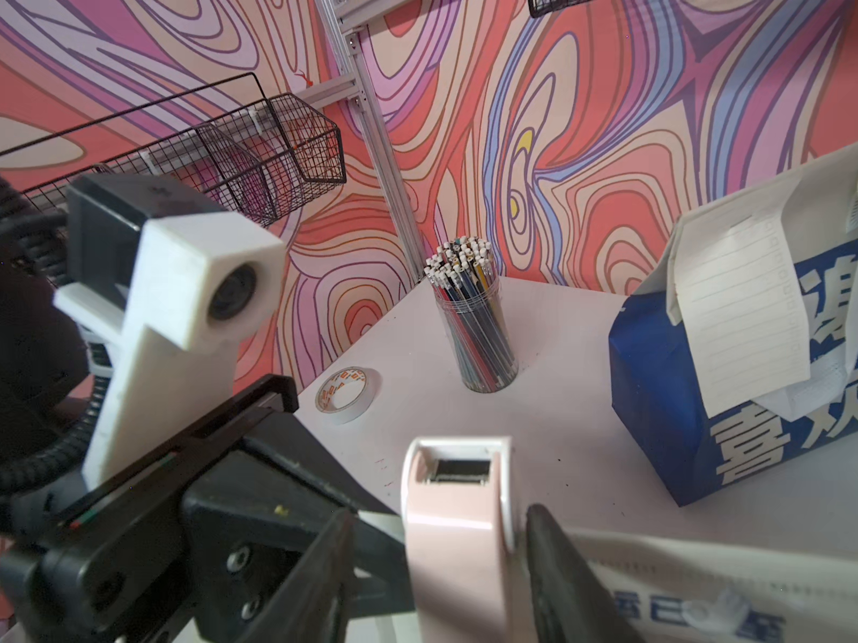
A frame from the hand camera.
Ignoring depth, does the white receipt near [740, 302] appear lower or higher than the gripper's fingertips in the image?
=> higher
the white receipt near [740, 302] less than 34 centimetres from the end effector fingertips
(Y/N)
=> Y
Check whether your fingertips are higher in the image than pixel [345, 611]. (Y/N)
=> Y
